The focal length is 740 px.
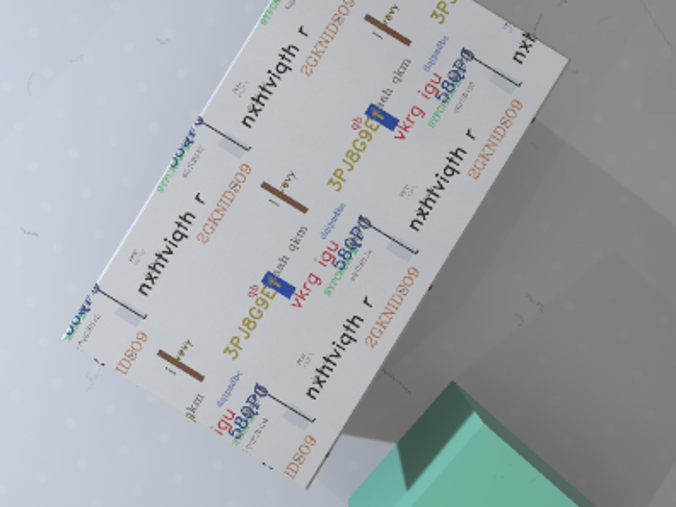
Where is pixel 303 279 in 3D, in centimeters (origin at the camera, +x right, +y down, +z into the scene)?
(-0.9, 0.7, 19.1)

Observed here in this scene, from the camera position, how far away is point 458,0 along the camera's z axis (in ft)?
0.622

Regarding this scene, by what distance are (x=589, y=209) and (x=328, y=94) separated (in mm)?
112

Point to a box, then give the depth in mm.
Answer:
(316, 200), 191 mm

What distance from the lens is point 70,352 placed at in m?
0.257

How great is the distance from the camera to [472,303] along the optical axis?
0.833 feet

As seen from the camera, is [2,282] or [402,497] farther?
[2,282]

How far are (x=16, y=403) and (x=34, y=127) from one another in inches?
3.75

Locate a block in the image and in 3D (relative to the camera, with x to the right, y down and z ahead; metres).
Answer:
(477, 502), at (0.036, 0.065, 0.193)

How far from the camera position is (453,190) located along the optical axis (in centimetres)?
19.0

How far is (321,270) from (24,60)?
0.464 feet

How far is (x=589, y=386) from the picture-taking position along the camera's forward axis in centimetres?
25.3

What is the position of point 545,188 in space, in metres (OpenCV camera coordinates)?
(0.072, -0.022, 0.253)

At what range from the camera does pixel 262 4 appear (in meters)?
0.254

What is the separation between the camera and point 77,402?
0.844ft

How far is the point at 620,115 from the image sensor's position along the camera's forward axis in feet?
0.826

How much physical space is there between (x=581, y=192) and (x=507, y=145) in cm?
7.5
